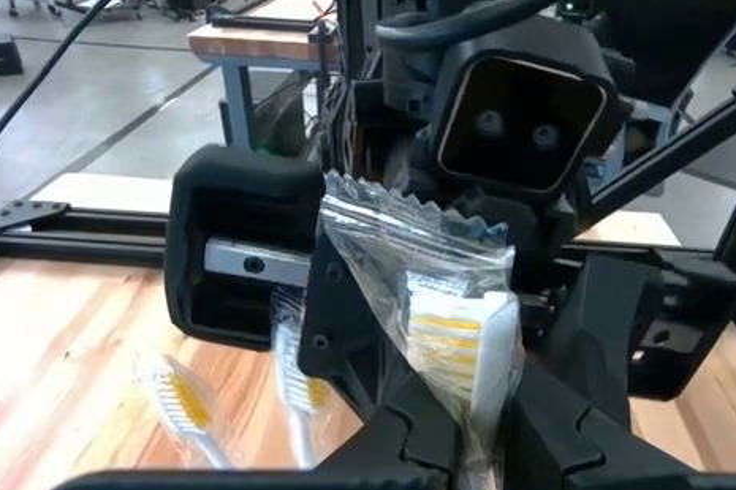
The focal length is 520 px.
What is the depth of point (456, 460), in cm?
6.5
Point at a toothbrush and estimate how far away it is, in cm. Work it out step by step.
Location: (184, 408)
Opposite edges: (170, 427), (207, 407)
Size in the image = √((207 − 170)² + (427 − 407)²) = 42 px
Physical size ≈ 1.5 cm
Depth = focal length × physical size ÷ size in the image = 520 × 1.5 ÷ 42 = 18.6 cm
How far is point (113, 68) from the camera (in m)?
3.641
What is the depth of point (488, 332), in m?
0.084
